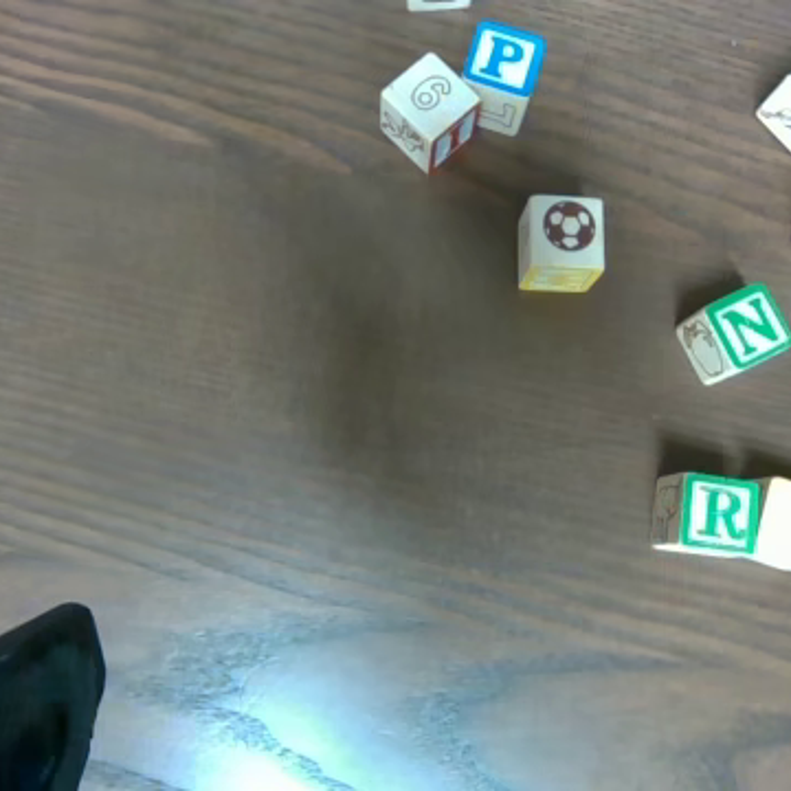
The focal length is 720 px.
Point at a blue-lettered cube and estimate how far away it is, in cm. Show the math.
Location: (508, 51)
Edge pixels: (467, 68), (534, 88)
Size in the image = √((534 − 467)² + (88 − 68)²) = 70 px
Actual size ≈ 2.9 cm
Distance = focal length × actual size ÷ size in the image = 720 × 2.9 ÷ 70 = 29.8 cm
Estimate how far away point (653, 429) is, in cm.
30.3
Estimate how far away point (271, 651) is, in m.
0.274
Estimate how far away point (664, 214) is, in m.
0.322
